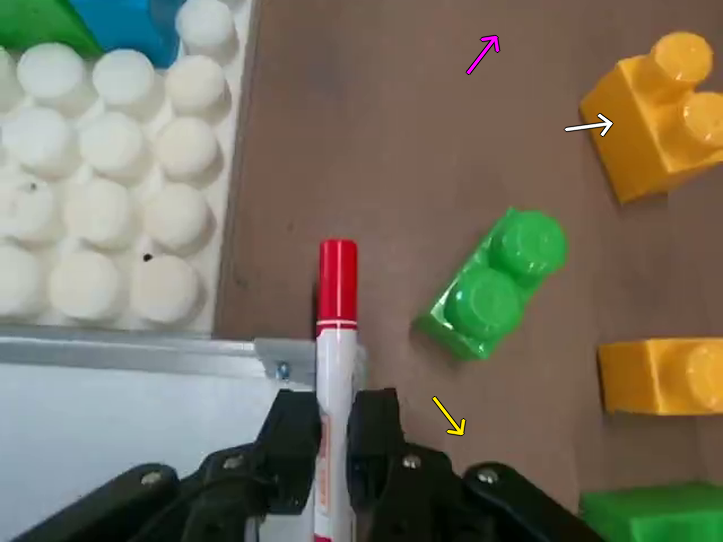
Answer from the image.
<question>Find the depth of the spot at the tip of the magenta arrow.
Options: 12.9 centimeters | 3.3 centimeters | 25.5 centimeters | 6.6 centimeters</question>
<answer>25.5 centimeters</answer>
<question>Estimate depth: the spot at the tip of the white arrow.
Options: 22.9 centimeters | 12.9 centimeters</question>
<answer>22.9 centimeters</answer>
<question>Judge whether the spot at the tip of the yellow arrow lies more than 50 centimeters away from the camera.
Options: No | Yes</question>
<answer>No</answer>
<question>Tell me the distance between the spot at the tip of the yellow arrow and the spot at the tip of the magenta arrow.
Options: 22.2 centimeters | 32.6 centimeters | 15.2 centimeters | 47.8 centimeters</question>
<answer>22.2 centimeters</answer>
